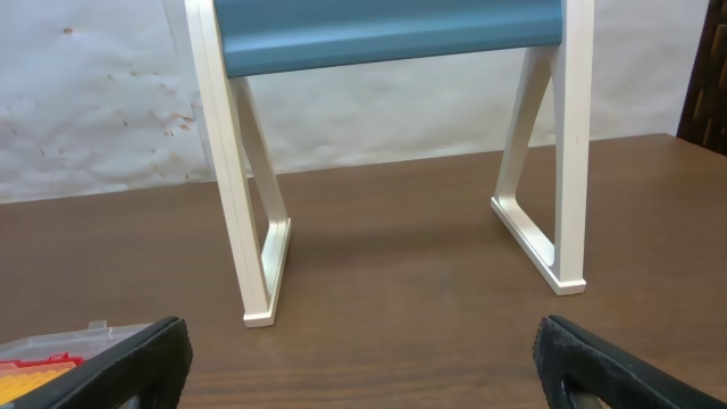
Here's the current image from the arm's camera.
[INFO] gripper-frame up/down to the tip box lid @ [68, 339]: 20 centimeters down.
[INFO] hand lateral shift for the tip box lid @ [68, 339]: 28 centimeters left.
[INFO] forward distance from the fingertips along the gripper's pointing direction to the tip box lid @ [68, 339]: 16 centimeters.
